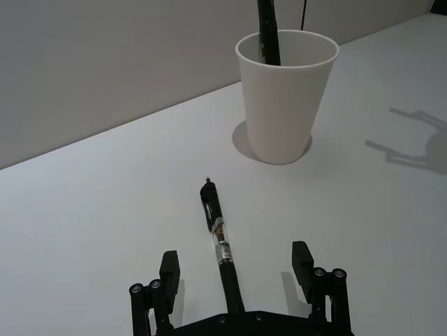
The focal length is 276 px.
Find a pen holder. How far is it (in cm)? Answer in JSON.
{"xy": [286, 97], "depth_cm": 23.1}
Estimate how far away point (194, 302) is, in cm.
20.3
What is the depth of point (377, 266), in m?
0.217
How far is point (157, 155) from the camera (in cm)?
31.6
